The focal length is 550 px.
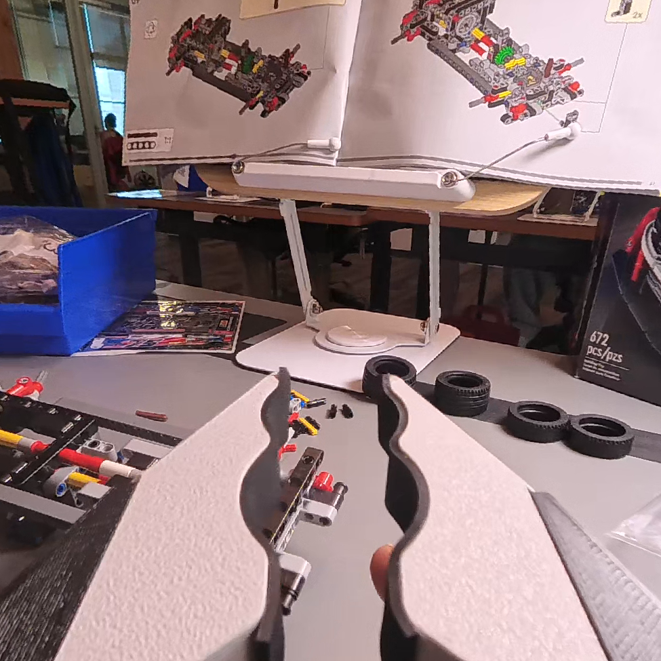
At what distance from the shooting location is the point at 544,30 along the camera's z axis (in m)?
0.435

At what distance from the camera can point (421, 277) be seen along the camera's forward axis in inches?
82.88

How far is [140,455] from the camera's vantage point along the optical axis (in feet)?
0.851

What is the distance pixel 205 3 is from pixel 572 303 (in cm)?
201.0

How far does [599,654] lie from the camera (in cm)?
6.0

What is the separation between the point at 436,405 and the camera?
0.430 metres

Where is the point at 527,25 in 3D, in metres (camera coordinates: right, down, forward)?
(0.143, -0.211, 0.440)

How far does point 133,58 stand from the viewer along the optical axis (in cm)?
58.8

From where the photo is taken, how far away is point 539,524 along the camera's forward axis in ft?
0.269

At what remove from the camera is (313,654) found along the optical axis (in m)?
0.203

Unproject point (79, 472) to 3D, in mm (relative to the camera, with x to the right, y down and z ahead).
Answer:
(-128, 75, 271)

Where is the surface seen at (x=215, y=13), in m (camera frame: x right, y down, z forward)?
(-0.101, -0.268, 0.545)

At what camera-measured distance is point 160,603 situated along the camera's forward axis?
0.068 m
